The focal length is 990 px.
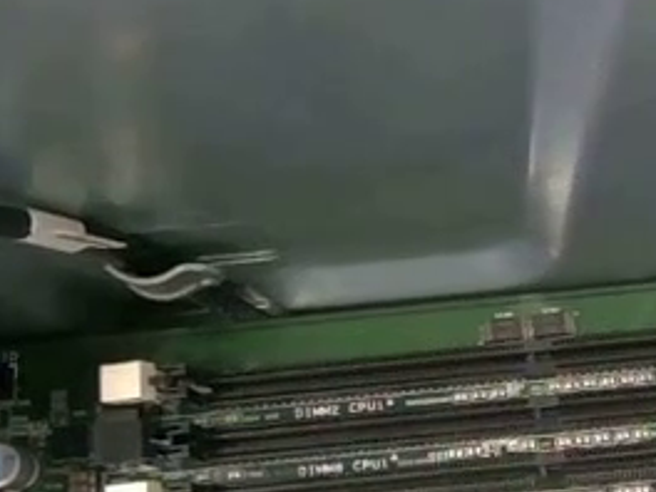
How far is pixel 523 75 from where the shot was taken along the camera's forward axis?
0.367 feet

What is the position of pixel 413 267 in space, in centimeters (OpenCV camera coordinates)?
(1.6, 0.4, 17.8)

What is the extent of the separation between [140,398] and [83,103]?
64 millimetres

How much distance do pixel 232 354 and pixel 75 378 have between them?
0.029 m

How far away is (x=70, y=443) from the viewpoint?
0.186 meters

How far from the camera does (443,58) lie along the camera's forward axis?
109 mm

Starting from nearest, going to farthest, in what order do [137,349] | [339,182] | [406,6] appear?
[406,6], [339,182], [137,349]

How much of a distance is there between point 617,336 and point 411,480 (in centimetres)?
4.6

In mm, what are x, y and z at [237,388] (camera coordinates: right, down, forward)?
(-16, 26, 181)

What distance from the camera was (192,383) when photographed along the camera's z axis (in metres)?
0.179

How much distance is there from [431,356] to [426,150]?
0.058m

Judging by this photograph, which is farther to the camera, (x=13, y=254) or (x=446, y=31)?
(x=13, y=254)

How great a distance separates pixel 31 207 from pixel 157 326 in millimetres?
47

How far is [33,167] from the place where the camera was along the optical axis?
0.440 feet

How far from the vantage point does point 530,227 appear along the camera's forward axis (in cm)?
15.9

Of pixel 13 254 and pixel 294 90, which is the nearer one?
pixel 294 90

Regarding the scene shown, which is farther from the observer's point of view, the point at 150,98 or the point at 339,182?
the point at 339,182

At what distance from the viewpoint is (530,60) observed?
10.9 cm

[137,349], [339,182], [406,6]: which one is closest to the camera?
[406,6]

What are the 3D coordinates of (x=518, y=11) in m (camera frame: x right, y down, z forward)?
(0.019, -0.023, 0.100)

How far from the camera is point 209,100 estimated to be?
0.388 ft

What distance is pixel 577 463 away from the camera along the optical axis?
0.168m

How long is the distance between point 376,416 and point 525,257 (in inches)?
1.54
